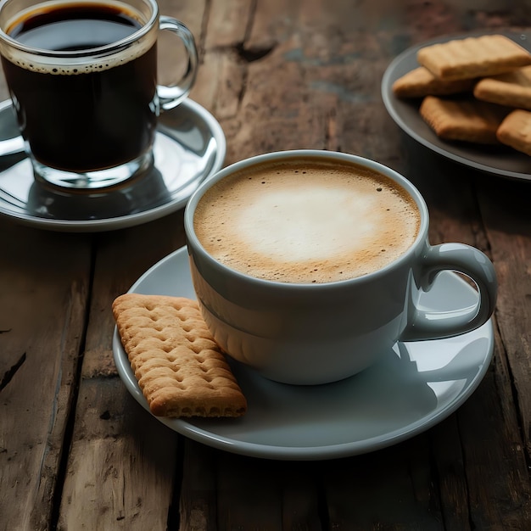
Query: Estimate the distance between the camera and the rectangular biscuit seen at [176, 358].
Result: 47.2 centimeters.
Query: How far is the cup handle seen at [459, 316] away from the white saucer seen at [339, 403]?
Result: 6.1 centimeters.
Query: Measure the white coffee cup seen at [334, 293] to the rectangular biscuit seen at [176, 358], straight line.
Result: 7.2 centimeters.
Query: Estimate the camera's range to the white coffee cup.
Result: 44.4 centimeters.
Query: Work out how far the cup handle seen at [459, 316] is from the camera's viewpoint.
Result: 48.5 centimeters.
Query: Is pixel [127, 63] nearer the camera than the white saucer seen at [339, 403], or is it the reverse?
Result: The white saucer seen at [339, 403].
